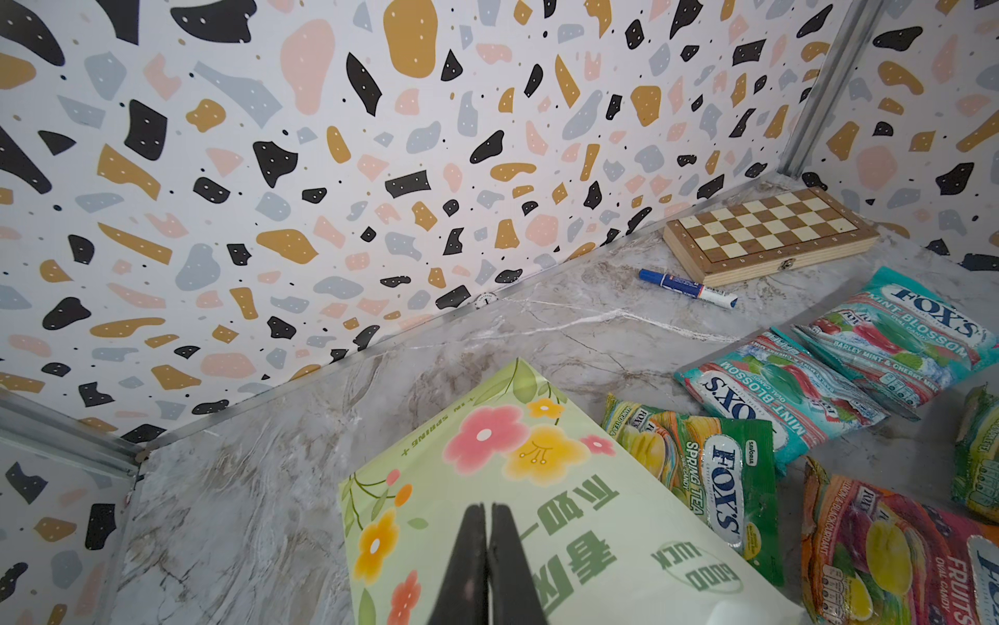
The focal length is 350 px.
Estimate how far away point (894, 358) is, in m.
0.37
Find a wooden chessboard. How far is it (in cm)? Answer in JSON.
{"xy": [761, 237], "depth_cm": 50.7}
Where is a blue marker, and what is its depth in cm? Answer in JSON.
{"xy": [674, 283], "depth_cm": 50.3}
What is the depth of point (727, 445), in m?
0.36
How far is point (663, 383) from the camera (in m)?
0.43
